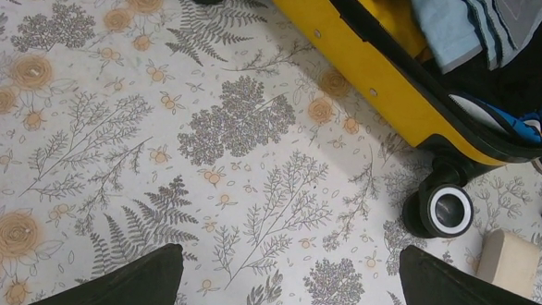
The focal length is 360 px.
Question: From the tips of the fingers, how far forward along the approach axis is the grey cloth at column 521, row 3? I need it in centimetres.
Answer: Estimated 28.8 cm.

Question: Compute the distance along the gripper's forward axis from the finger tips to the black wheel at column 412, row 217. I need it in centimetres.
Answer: 15.1 cm.

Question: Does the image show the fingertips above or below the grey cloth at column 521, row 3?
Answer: The fingertips appear below the grey cloth at column 521, row 3 in the image.

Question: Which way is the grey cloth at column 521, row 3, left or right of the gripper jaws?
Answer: Easy: right.

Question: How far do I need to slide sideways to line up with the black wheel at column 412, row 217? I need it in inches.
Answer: Best guess: 4.9 in to the right.

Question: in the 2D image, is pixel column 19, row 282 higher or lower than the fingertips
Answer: In the 2D image, pixel column 19, row 282 appears lower than the fingertips.

